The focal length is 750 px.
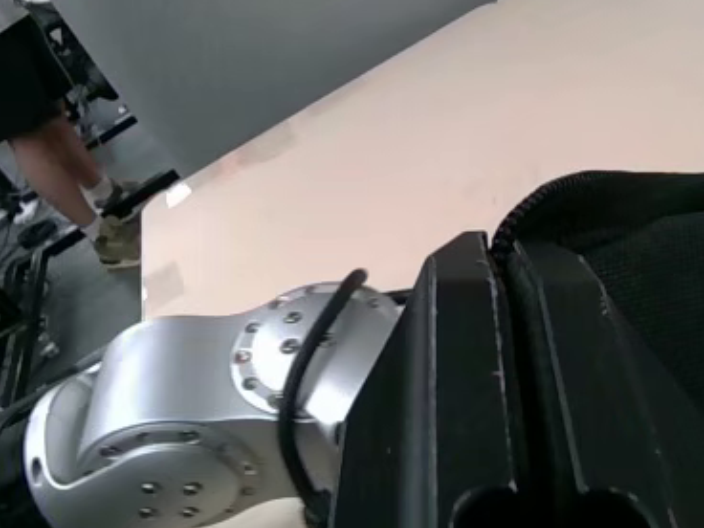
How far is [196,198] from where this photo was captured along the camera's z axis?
653 millimetres

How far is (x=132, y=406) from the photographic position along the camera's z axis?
24.0 cm

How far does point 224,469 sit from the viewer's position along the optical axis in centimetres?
24.2

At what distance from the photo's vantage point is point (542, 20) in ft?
1.991

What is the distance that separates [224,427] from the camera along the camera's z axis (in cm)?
23.3

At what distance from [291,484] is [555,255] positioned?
0.588ft

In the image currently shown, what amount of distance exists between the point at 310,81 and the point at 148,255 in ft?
0.844

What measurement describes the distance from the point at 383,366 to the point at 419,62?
2.032 ft

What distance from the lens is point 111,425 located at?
239 mm

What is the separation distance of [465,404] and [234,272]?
46.2 cm

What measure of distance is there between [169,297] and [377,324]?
1.079ft

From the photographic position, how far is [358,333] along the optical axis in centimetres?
23.3

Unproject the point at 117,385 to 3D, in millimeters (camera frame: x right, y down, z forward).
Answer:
(-73, 37, 249)

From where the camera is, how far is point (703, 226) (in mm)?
116

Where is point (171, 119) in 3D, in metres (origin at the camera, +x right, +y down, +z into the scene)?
(-0.178, -0.145, 0.757)

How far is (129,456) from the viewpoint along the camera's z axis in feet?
0.785

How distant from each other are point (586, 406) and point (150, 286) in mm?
525

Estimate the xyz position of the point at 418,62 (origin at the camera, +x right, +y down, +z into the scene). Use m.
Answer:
(0.059, -0.182, 0.662)
